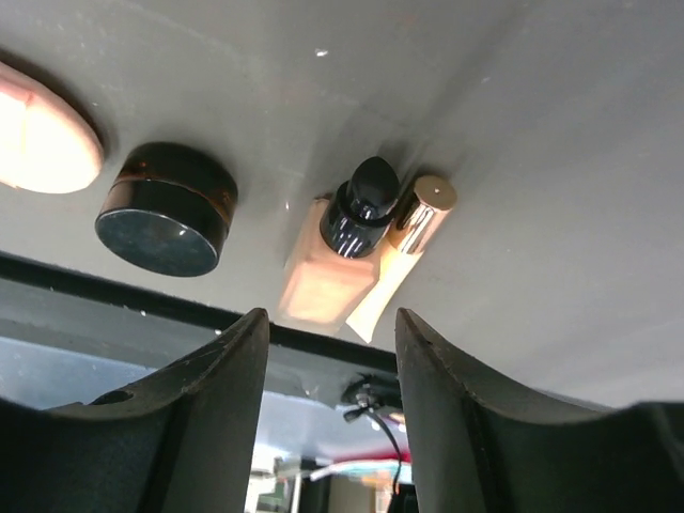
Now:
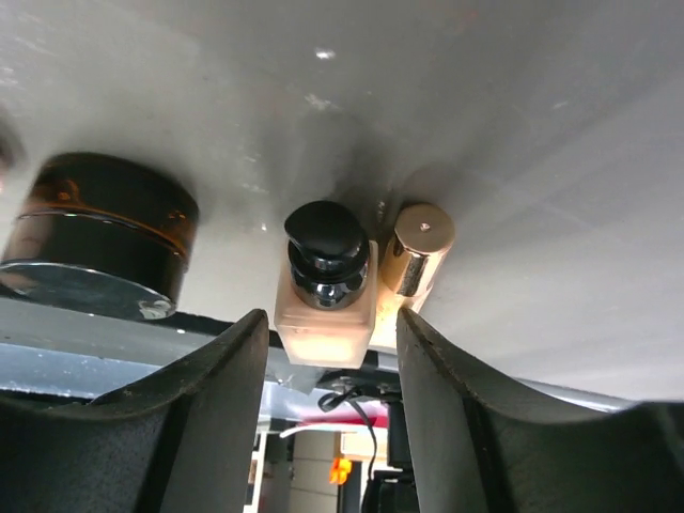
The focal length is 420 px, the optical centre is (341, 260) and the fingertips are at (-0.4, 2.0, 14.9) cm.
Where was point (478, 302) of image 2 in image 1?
[475, 282]
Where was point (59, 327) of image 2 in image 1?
[115, 328]
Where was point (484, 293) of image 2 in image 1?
[479, 270]
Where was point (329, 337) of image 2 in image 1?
[342, 284]
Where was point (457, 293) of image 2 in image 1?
[454, 272]
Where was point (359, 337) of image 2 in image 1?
[365, 285]
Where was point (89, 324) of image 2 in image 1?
[140, 325]
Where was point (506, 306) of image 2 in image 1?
[501, 286]
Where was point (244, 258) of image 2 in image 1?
[271, 238]
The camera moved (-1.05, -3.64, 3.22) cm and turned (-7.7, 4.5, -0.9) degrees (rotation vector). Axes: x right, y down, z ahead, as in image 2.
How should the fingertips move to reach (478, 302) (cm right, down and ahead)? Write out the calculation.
In image 1: (475, 282)
Lens distortion: small
Without the rotation = (475, 282) rotated by (7.7, -4.5, 0.9) degrees = (440, 227)
Shift in y = 227 − 302 = -75 px
Pixels from centre = 227 − 260 = -33 px
Depth = (focal length × move down − pixels from centre × move ahead) ÷ shift = (420 × (-3.64) − (-33) × 3.22) ÷ (-75) = (-1528.8 − (-106.26)) ÷ (-75) = -1422.54 ÷ (-75) = 19.0 cm
Right of the camera = (x − centre x) × depth ÷ focal length = (478 − 341) × 19.0 ÷ 420 = 6.2 cm
Down from the camera = (y − centre y) × depth ÷ focal length = (302 − 260) × 19.0 ÷ 420 = 1.9 cm
Offset = (right, down, depth) − fingertips = (6.2, 1.9, 19.0) − (-0.4, 2.0, 14.9) = (6.6, -0.1, 4.1) cm
Is that point where the fingertips would close? no
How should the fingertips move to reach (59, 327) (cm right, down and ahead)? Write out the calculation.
In image 1: (115, 328)
Lens distortion: small
Without the rotation = (115, 328) rotated by (7.7, -4.5, 0.9) degrees = (73, 269)
Shift in y = 269 − 327 = -58 px
Pixels from centre = 269 − 260 = 9 px
Depth = (focal length × move down − pixels from centre × move ahead) ÷ shift = (420 × (-3.64) − 9 × 3.22) ÷ (-58) = (-1528.8 − 28.98) ÷ (-58) = -1557.78 ÷ (-58) = 26.9 cm
Right of the camera ≈ -18.4 cm
Down from the camera ≈ 4.4 cm
Offset = (right, down, depth) − fingertips = (-18.4, 4.4, 26.9) − (-0.4, 2.0, 14.9) = (-18.0, 2.4, 12.0) cm
Is that point where the fingertips would close? no
